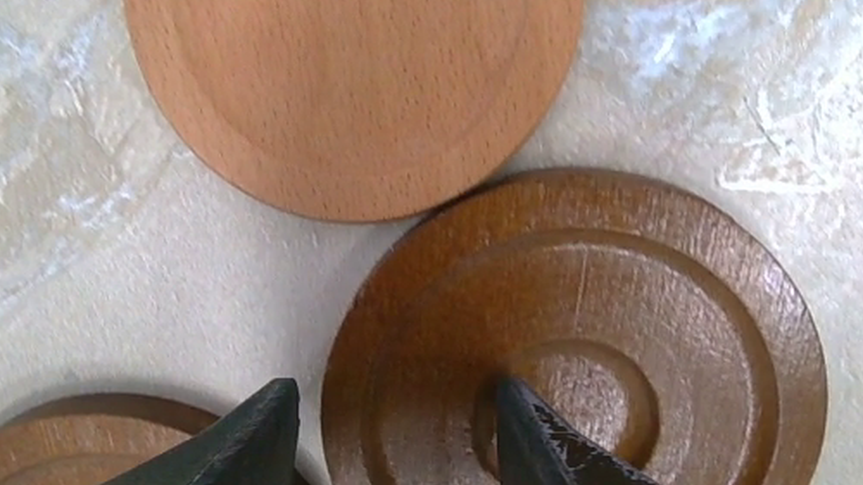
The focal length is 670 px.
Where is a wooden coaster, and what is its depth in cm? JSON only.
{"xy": [603, 287], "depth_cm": 14.1}
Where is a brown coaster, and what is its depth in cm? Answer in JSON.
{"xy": [69, 446], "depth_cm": 15.2}
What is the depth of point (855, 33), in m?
0.13
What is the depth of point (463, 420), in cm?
15.0
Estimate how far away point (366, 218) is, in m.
0.14
